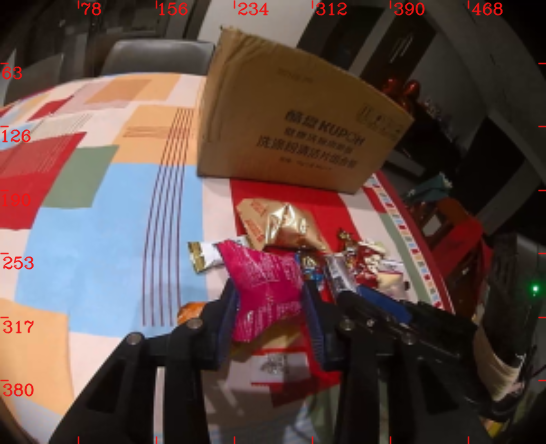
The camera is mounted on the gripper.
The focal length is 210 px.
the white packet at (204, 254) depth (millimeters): 155
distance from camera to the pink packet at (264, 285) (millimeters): 116
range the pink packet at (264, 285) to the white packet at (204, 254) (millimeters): 63
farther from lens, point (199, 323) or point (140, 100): point (140, 100)
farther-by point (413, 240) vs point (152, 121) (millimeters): 59
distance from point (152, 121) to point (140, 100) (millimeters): 102
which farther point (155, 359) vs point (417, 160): point (417, 160)
